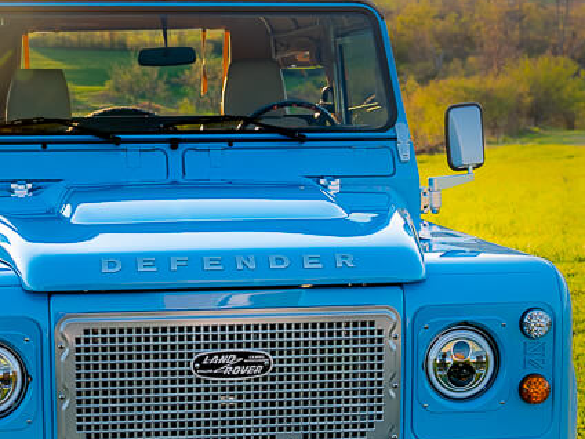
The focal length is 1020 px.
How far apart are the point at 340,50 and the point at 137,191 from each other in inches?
52.1

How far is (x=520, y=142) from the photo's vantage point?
4206 centimetres

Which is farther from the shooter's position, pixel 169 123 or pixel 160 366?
pixel 169 123

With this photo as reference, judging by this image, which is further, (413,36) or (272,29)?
(413,36)

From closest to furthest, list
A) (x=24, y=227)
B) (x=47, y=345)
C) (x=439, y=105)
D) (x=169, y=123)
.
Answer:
(x=47, y=345), (x=24, y=227), (x=169, y=123), (x=439, y=105)

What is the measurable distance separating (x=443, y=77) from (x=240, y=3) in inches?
2029

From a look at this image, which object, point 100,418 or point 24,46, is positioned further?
point 24,46

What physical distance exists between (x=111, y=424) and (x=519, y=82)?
175ft

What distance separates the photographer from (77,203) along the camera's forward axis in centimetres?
356

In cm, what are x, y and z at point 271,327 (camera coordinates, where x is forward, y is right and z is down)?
(286, -6, 30)

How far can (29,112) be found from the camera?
4420 mm

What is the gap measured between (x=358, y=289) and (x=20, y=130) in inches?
68.9

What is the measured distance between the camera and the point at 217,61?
467 centimetres

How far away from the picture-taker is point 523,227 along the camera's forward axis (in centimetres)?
1725

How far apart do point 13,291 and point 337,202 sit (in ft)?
4.74

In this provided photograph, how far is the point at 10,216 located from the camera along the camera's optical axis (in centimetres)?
356

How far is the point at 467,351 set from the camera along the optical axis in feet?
9.98

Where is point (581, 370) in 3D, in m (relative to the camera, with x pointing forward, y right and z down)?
(7.99, 2.13, 1.13)

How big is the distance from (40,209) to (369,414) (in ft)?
4.77

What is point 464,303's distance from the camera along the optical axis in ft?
9.89

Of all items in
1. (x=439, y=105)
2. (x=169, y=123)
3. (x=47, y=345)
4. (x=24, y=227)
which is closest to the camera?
(x=47, y=345)

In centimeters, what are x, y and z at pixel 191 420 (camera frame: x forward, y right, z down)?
(284, -28, 56)

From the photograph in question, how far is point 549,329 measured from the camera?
308cm
